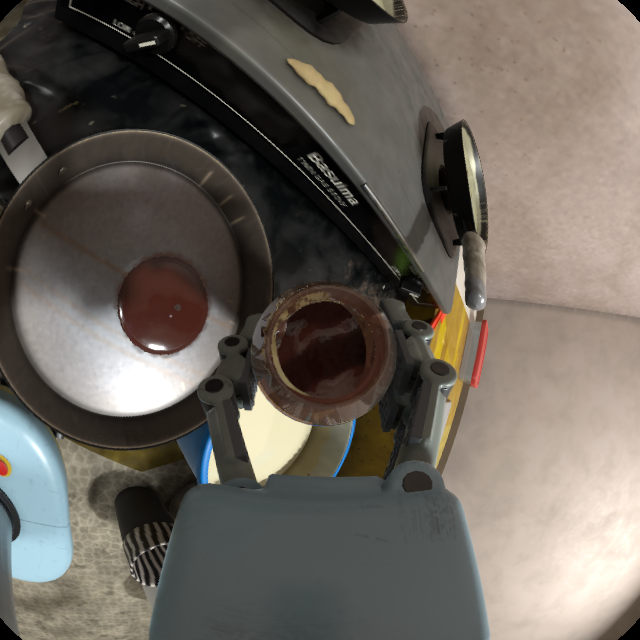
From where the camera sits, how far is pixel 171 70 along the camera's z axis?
4.87 inches

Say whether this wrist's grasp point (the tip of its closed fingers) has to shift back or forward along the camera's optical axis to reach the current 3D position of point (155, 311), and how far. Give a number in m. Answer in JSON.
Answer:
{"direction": "forward", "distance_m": 0.039}

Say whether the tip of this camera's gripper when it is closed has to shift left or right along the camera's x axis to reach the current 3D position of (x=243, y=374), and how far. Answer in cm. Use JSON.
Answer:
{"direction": "left", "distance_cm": 3.3}

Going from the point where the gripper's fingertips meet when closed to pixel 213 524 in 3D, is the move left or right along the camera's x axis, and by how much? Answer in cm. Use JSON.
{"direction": "left", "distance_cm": 2.3}

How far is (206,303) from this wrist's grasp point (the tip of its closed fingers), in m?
0.13

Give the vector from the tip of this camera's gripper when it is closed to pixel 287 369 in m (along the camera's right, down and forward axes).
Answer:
(-0.015, 0.012, -0.035)

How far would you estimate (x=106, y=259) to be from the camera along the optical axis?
0.15m

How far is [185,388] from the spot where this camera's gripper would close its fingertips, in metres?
0.15

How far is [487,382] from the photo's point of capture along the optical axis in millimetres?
1130

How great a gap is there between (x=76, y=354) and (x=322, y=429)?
1.549 feet

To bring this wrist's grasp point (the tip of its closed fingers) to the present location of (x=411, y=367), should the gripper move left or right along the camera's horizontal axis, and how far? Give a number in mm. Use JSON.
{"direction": "right", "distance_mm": 33}

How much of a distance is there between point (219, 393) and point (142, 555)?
33.52 inches

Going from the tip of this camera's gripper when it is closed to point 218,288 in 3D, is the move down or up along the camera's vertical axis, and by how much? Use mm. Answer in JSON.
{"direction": "up", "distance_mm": 39}

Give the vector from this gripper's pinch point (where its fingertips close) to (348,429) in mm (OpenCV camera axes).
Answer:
(54, 206, 341)

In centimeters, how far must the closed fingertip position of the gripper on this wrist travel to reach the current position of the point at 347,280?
24.9

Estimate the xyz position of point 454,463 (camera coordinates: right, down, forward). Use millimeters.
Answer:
(684, 730, 1082)

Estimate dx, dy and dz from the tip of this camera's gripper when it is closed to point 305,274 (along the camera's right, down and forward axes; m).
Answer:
(-0.019, -0.065, 0.173)

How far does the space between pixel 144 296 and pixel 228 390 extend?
14.0 cm

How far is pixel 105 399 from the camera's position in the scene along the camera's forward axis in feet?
0.52

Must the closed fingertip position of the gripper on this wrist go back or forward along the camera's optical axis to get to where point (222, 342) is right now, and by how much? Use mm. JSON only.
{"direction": "back", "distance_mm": 26}
